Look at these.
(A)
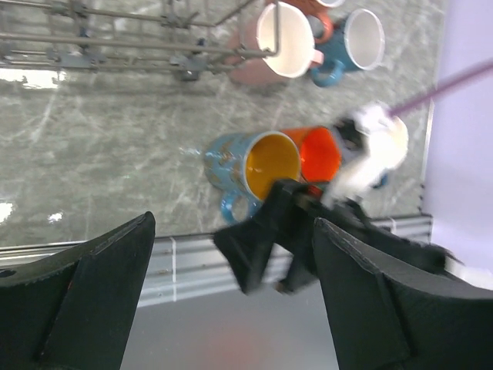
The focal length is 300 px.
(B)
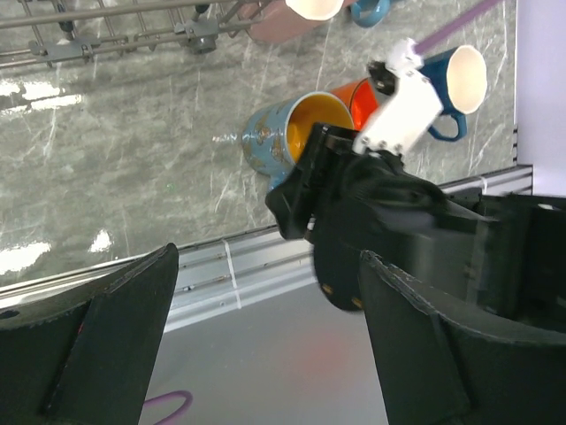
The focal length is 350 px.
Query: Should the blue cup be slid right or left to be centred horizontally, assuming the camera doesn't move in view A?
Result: Left
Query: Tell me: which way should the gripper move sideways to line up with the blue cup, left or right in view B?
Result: Right
